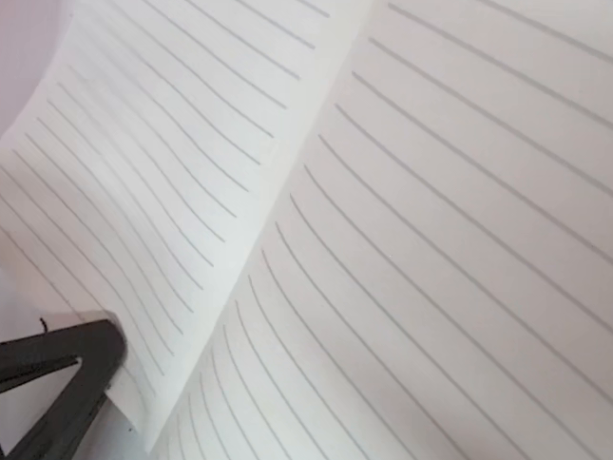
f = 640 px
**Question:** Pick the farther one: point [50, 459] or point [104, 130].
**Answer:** Point [104, 130]

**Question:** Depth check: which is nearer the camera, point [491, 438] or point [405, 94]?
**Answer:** Point [491, 438]

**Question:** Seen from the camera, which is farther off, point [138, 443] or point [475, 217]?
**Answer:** Point [138, 443]

